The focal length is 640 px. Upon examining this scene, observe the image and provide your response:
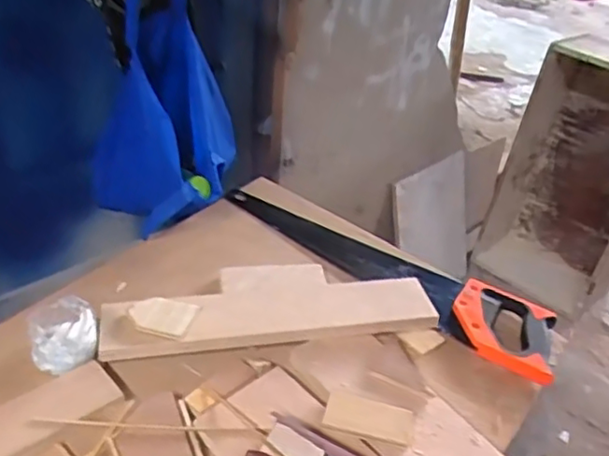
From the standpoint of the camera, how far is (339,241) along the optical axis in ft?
3.09

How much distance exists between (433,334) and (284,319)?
0.614 ft

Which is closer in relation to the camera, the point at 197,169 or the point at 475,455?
the point at 475,455

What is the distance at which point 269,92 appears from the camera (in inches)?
49.35

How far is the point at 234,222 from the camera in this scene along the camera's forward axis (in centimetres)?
94.9

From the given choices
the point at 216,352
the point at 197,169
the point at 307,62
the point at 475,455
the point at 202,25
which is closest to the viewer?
the point at 475,455

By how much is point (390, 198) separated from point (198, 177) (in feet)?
3.25

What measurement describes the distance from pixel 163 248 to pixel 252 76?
47.0 centimetres

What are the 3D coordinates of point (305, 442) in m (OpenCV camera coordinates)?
(0.001, 0.204, 0.611)

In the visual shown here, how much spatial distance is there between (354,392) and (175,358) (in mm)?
202

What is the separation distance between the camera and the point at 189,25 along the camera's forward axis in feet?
2.92

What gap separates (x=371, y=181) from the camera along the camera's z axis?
1.77 metres

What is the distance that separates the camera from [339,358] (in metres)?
0.73

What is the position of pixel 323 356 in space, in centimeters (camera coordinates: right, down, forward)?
(2.2, 14.6, 72.9)

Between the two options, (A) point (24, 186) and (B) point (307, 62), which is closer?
(A) point (24, 186)

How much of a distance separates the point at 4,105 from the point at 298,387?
601 millimetres

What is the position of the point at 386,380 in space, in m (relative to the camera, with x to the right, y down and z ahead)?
(0.091, 0.170, 0.713)

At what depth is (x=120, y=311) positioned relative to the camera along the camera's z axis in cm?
74.7

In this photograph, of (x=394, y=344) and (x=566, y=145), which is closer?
(x=394, y=344)

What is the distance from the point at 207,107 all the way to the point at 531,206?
1.66 metres

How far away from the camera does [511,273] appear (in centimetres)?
228.4

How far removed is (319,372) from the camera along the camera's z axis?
716 millimetres

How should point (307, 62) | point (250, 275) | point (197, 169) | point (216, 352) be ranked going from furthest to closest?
point (307, 62) > point (197, 169) > point (250, 275) > point (216, 352)
